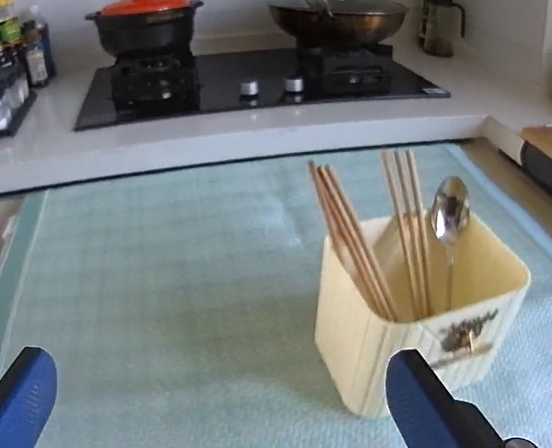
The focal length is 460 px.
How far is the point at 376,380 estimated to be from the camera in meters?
0.348

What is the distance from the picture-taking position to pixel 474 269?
16.17 inches

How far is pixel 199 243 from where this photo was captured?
58.6cm

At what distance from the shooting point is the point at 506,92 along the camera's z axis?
95.6 cm

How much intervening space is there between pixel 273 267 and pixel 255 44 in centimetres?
82.8

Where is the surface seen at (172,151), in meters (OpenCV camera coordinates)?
(-0.163, -0.115, 0.716)

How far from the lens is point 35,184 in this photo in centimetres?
68.5

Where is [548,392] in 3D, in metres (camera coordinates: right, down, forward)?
(0.283, 0.168, 0.391)

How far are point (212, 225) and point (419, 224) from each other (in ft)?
0.966

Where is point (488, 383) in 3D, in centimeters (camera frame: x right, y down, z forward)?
(21.4, 15.5, 40.6)

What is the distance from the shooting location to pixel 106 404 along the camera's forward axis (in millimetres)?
382

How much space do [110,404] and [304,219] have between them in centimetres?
35.8

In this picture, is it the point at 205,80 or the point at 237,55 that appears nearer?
the point at 205,80

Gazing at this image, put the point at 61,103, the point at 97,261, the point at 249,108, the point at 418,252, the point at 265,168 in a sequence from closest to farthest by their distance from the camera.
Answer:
the point at 418,252 < the point at 97,261 < the point at 265,168 < the point at 249,108 < the point at 61,103

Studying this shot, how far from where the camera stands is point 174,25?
2.773ft

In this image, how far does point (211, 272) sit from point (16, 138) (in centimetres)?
49.4

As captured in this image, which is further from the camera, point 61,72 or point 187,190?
point 61,72

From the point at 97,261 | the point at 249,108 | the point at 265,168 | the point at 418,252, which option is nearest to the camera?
the point at 418,252

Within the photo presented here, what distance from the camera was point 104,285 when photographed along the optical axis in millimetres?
516

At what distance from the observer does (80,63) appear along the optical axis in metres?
1.106

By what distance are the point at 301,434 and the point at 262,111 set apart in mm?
579

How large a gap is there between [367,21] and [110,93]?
1.801ft

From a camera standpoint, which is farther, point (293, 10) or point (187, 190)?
point (293, 10)
